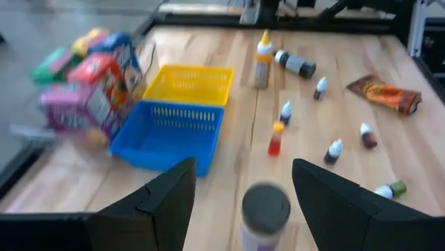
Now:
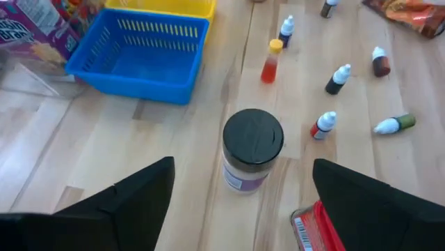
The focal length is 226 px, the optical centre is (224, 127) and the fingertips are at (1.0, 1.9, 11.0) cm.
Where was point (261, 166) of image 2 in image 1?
[273, 229]
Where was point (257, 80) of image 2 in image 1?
[265, 154]
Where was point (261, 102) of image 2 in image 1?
[270, 172]
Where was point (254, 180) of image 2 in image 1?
[268, 244]
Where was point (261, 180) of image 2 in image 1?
[274, 245]
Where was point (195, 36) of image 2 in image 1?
[212, 119]
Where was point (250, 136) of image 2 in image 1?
[264, 204]
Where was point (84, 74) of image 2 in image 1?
[121, 152]
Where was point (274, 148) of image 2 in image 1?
[283, 213]
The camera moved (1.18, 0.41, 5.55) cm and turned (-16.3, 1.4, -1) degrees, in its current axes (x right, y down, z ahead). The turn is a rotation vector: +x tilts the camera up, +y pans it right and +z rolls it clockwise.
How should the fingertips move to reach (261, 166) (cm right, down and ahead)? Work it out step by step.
Same point in image 1: (273, 229)
Lens distortion: small
Without the rotation = (273, 229) rotated by (16.3, -1.4, 1) degrees = (262, 159)
Shift in y = 159 - 166 = -7 px, too small to triangulate
Depth ≈ 15.8 cm
Right of the camera = (x - centre x) · depth / focal length = (261 - 224) · 15.8 / 226 = 2.6 cm
Down from the camera = (y - centre y) · depth / focal length = (166 - 127) · 15.8 / 226 = 2.7 cm
Offset = (right, down, depth) - fingertips = (2.6, 2.7, 15.8) - (1.0, 1.9, 11.0) = (1.6, 0.8, 4.8) cm
Is that point where the fingertips would close? no
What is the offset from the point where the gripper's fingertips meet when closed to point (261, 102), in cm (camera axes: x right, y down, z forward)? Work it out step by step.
Same point in image 1: (270, 172)
Lens distortion: small
Without the rotation = (270, 172) rotated by (16.3, -1.4, 1) degrees = (263, 108)
Shift in y = 108 - 102 = 6 px, too small to triangulate
Depth ≈ 30.6 cm
Right of the camera = (x - centre x) · depth / focal length = (261 - 224) · 30.6 / 226 = 5.0 cm
Down from the camera = (y - centre y) · depth / focal length = (102 - 127) · 30.6 / 226 = -3.4 cm
Offset = (right, down, depth) - fingertips = (5.0, -3.4, 30.6) - (1.0, 1.9, 11.0) = (4.0, -5.3, 19.6) cm
Is that point where the fingertips would close? no
